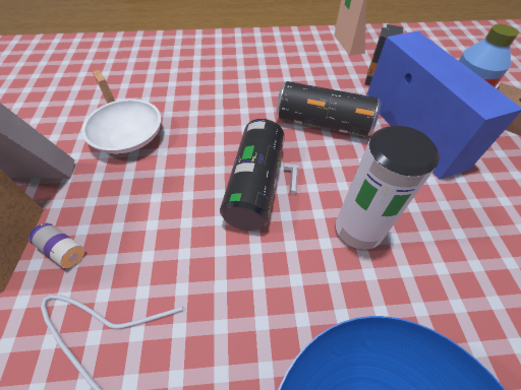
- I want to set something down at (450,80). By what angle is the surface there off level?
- approximately 0 deg
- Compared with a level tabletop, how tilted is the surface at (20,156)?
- approximately 73 deg
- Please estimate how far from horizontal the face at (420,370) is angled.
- approximately 57 deg
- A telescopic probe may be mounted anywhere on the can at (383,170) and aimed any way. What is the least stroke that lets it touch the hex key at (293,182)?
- approximately 6 cm
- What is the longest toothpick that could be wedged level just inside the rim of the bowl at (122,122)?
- approximately 9 cm
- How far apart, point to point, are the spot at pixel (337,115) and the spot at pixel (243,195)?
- approximately 18 cm
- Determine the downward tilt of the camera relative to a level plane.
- approximately 54 deg
